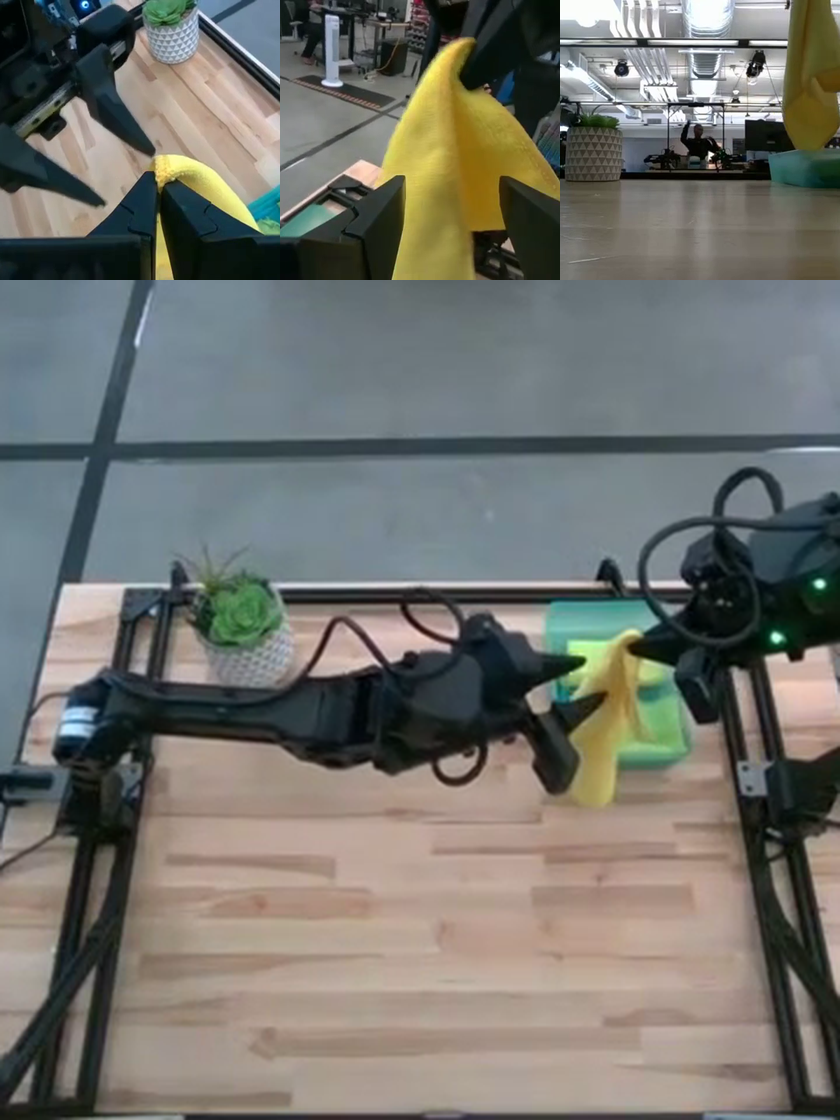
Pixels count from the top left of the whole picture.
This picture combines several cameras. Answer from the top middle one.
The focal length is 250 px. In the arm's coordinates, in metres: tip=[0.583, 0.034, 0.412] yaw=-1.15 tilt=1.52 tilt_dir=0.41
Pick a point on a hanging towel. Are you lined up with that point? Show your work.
Hanging towel: at (450, 156)
Going straight down, the gripper lands at: (453, 186)
Offset right in the image ≈ -0.004 m
Offset up in the image ≈ 0.005 m
Image right, in the arm's axes = (cos(yaw), sin(yaw)) = (cos(-1.15), sin(-1.15)) = (0.408, -0.913)
Image up, in the arm's axes = (-sin(yaw), cos(yaw)) = (0.913, 0.408)
Move = offset right × image right + offset up × image up = -0.004 × (0.408, -0.913) + 0.005 × (0.913, 0.408) = (0.003, 0.006) m
New position = tip + move = (0.583, 0.034) + (0.003, 0.006) = (0.586, 0.040) m
Distance to move = √(0.003² + 0.006²) = 0.007 m
Lined up (within 0.02 m)? 0.007 < 0.02, so yes
